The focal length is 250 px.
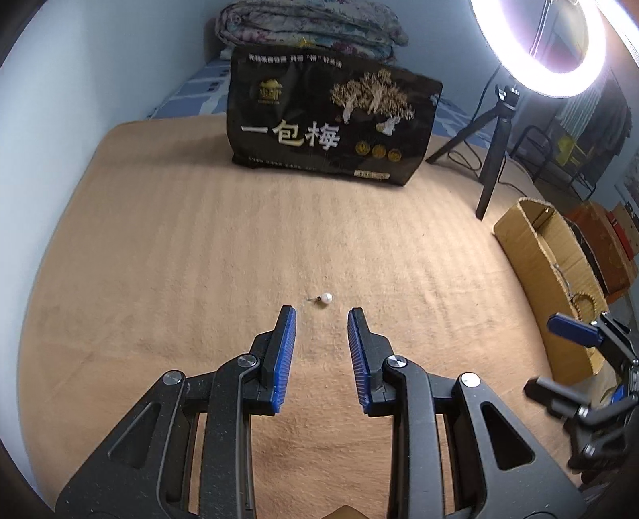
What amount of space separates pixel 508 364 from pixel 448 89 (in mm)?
1793

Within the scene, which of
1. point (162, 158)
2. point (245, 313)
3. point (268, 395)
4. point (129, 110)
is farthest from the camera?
point (129, 110)

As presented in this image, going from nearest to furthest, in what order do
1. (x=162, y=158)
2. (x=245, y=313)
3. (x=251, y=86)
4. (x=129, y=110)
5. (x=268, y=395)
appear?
(x=268, y=395)
(x=245, y=313)
(x=251, y=86)
(x=162, y=158)
(x=129, y=110)

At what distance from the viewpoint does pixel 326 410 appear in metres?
0.15

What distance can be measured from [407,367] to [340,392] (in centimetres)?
10.5

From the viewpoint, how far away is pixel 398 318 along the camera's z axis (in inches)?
7.85

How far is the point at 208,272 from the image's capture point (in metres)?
0.19

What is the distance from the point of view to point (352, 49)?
693mm

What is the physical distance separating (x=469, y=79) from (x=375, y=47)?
3.374 ft

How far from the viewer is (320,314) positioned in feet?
0.63

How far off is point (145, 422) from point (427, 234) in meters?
0.29

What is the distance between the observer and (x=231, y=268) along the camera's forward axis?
200mm

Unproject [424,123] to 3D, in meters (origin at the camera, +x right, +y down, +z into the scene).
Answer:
(0.121, -0.156, 0.237)

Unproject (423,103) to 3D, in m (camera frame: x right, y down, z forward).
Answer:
(0.117, -0.174, 0.220)

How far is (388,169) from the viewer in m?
0.28

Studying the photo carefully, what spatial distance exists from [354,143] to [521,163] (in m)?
2.01

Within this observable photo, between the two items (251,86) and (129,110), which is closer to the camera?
(251,86)

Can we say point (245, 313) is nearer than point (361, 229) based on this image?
Yes

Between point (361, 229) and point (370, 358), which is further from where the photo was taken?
point (361, 229)

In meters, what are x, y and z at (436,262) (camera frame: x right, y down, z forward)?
(0.123, 0.004, 0.241)

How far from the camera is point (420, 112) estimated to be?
0.749ft

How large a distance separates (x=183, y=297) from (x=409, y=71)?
0.30 meters

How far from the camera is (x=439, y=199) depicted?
1.011ft
